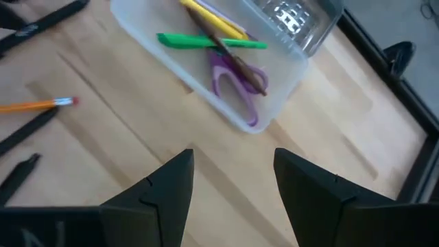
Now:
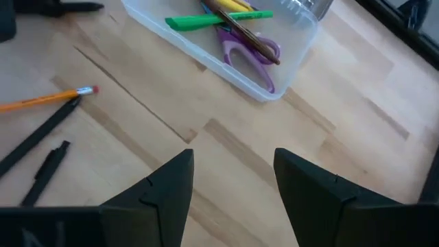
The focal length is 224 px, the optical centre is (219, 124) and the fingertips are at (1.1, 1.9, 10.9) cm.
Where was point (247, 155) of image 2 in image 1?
[222, 182]
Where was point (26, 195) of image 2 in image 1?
out of view
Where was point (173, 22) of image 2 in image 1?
[165, 38]
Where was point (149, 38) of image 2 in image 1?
[137, 51]
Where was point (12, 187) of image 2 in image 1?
out of view
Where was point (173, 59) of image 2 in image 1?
[159, 76]
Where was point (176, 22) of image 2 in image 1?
[168, 39]
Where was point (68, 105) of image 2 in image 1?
[44, 115]
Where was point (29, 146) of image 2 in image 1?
out of view
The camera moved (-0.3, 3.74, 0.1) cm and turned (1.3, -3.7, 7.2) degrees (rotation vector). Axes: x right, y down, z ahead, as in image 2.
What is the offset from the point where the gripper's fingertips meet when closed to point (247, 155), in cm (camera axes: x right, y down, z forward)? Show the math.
In image 1: (222, 182)
Lens distortion: small
Corrected for the turn = (222, 182) rotated by (-1.3, 3.7, -7.2) degrees = (244, 186)
Shift in y = 186 - 155 = 31 px
Pixels from centre = 186 - 124 = 62 px
Depth = (focal length * move down - pixels from centre * move ahead) / shift = (224 * 3.74 - 62 * 0.1) / 31 = (837.76 - 6.2) / 31 = 831.56 / 31 = 26.8 cm
Right of the camera = (x - centre x) * depth / focal length = (247 - 219) * 26.8 / 224 = 3.4 cm
Down from the camera = (y - centre y) * depth / focal length = (155 - 124) * 26.8 / 224 = 3.7 cm
Offset = (right, down, depth) - fingertips = (3.4, 3.7, 26.8) - (1.1, 1.9, 10.9) = (2.3, 1.8, 15.9) cm
Between the fingers? no
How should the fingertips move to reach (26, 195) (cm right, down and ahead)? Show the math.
In image 1: out of view, so can't triangulate
Depth by eye: about 20.2 cm
Right of the camera: about -17.7 cm
Down from the camera: about 6.5 cm
Offset = (right, down, depth) - fingertips = (-17.7, 6.5, 20.2) - (1.1, 1.9, 10.9) = (-18.8, 4.6, 9.3) cm
Between the fingers? no
